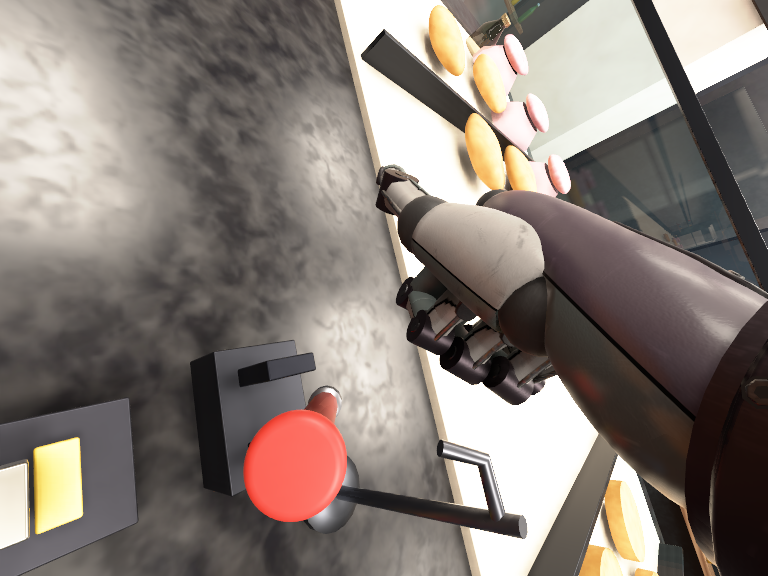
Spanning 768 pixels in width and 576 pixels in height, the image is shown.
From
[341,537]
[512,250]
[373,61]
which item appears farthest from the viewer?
[373,61]

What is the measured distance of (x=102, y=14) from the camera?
394mm

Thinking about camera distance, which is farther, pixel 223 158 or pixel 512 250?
pixel 223 158

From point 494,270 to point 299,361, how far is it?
0.842ft

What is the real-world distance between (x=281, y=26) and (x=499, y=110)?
1.02 metres

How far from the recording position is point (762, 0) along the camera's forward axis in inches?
72.23

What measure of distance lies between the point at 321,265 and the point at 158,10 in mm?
415

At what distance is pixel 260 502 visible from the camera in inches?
4.05

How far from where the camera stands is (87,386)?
29.1 centimetres

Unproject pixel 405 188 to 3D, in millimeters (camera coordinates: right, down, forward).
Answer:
(9, -42, 138)

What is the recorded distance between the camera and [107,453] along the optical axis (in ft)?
0.85

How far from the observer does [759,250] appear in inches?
45.15

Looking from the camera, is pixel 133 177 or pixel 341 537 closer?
pixel 133 177

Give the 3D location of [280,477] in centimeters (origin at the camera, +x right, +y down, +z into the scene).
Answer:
(-3.3, 6.1, 10.5)

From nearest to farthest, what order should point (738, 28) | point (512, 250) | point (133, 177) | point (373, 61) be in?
point (512, 250)
point (133, 177)
point (373, 61)
point (738, 28)

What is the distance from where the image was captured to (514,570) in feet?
2.08

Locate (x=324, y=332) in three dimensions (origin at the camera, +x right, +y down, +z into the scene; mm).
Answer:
(-91, 68, 496)

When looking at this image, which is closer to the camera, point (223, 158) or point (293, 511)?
point (293, 511)

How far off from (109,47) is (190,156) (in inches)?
5.68

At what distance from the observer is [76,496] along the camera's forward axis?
236mm

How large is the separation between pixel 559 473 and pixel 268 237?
3.256 ft

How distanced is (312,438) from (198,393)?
290mm

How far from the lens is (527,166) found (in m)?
1.26
